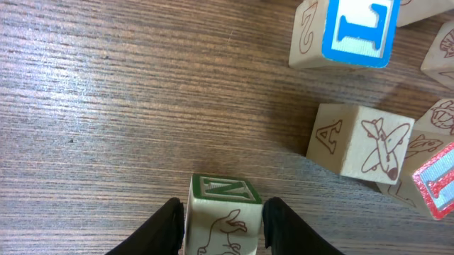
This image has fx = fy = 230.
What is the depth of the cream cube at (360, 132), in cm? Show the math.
Real size ~ 2.9 cm
Endpoints: (350, 176), (367, 107)
Size in pixels = sqrt((367 - 350)**2 + (176 - 107)**2) = 71 px
Distance = focal length * real size / size in pixels = 230 * 2.9 / 71 = 9.4 cm
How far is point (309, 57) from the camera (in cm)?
9.6
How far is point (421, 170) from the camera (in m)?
0.101
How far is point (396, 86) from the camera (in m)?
0.128
